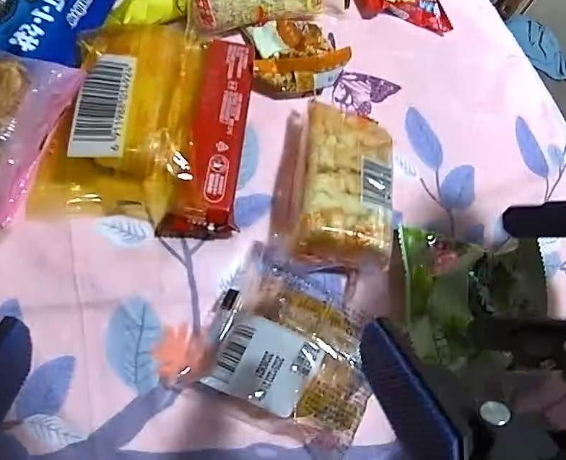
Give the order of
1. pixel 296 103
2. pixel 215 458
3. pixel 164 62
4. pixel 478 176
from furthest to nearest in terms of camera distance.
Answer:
pixel 478 176 → pixel 296 103 → pixel 164 62 → pixel 215 458

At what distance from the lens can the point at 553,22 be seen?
88.9 cm

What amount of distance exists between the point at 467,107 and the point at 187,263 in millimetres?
234

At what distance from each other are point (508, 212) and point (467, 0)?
26.6cm

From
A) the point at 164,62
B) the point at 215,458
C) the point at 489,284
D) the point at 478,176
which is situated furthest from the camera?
the point at 478,176

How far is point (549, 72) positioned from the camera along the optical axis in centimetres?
80.3

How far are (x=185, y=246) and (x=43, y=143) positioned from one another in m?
0.085

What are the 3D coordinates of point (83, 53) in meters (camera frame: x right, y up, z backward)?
(-0.104, 0.095, -0.207)

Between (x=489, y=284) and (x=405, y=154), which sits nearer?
(x=489, y=284)

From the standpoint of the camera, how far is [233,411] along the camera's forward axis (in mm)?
184

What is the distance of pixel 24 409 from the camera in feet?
0.511

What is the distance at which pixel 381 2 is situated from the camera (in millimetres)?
294

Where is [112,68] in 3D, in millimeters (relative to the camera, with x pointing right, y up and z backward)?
(-77, 75, -185)

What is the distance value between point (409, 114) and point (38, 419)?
10.75 inches

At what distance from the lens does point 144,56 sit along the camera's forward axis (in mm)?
192

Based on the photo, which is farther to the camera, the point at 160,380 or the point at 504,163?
the point at 504,163

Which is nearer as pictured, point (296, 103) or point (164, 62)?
point (164, 62)

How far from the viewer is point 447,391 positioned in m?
0.088

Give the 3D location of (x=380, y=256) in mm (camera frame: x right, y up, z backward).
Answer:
(45, -12, -200)

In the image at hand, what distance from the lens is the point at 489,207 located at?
0.894ft

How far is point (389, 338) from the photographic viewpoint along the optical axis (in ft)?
0.352

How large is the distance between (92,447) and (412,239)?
0.607ft

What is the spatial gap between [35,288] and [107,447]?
0.078 m
